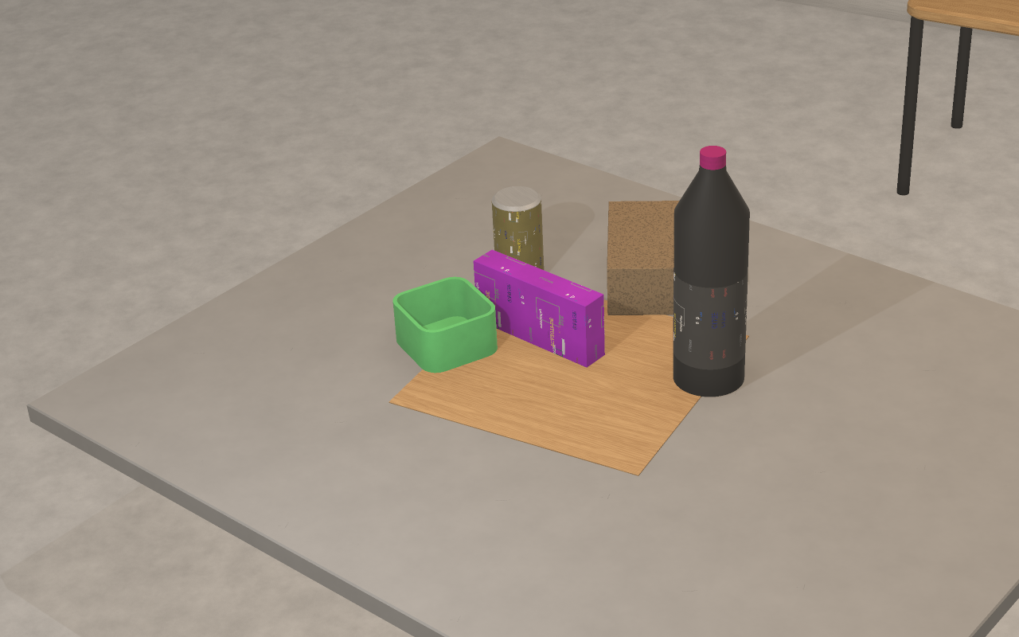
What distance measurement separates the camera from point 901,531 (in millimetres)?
1935

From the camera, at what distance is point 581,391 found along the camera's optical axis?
218.6 centimetres

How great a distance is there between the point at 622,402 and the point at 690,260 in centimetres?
20.5

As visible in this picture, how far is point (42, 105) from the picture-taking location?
467.6cm

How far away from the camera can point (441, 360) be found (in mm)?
2226

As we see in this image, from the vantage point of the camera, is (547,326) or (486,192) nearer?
(547,326)

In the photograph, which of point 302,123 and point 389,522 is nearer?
point 389,522

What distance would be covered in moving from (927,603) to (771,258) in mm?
717

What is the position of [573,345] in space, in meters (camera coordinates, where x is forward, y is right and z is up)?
(2.227, 0.080, -0.034)

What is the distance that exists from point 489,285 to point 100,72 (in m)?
2.850

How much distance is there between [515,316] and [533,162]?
0.495 metres

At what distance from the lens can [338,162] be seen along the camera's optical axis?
432.1 centimetres

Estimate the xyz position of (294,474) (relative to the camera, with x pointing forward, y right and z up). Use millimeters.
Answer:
(2069, -250, -182)

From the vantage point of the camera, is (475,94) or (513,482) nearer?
(513,482)

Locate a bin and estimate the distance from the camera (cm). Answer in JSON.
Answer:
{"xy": [441, 314], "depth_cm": 232.9}

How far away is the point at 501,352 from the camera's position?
7.441 ft

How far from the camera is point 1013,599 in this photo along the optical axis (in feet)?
6.114

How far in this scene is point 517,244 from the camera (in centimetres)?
236.4

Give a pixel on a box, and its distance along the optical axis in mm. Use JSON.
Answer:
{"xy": [640, 258], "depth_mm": 2312}
